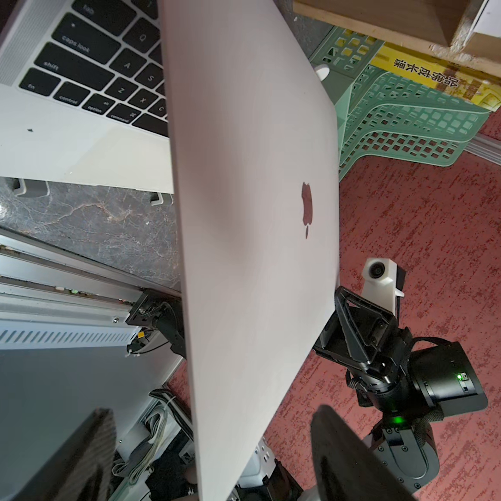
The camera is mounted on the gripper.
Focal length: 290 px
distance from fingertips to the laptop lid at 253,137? 4.4 inches, roughly.
